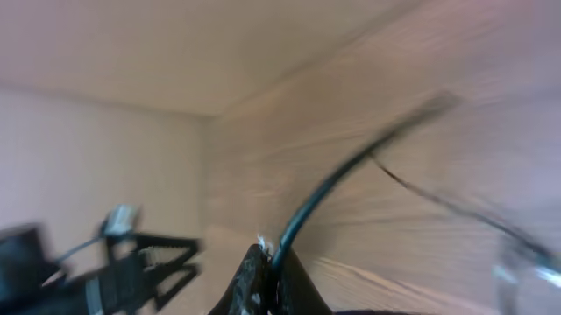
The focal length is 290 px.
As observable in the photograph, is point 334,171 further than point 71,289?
Yes

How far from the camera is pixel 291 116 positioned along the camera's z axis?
60.9 cm

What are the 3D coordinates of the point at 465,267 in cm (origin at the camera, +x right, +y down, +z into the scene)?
(20.6, 12.2, 31.0)

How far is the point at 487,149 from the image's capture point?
0.985 ft

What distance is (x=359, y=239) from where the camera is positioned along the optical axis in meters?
0.433

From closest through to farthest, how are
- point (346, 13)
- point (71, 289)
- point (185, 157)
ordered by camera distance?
1. point (71, 289)
2. point (346, 13)
3. point (185, 157)

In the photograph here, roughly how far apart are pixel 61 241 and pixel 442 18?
99.6 centimetres

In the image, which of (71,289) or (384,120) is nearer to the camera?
(71,289)

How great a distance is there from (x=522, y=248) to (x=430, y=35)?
0.863 ft

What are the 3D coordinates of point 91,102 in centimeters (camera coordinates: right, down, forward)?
(-55.1, -15.7, 83.5)

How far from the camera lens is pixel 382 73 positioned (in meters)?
0.421

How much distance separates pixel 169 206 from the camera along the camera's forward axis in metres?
0.948

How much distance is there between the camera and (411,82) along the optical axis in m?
0.380

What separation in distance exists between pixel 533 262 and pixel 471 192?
8.0 cm

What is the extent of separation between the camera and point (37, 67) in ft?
2.084

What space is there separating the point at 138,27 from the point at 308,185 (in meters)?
0.404

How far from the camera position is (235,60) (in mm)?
578

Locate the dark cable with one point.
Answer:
(344, 166)
